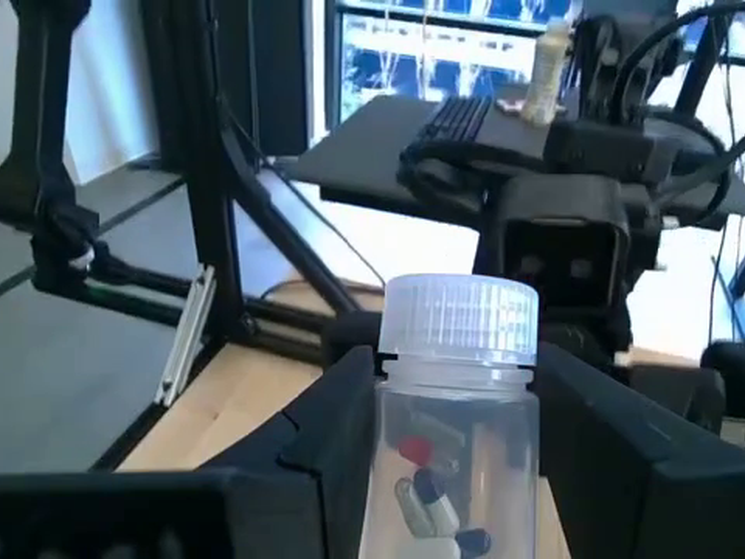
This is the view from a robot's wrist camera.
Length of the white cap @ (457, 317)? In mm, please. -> 30
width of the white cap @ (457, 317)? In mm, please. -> 16
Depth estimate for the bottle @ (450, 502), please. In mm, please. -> 91
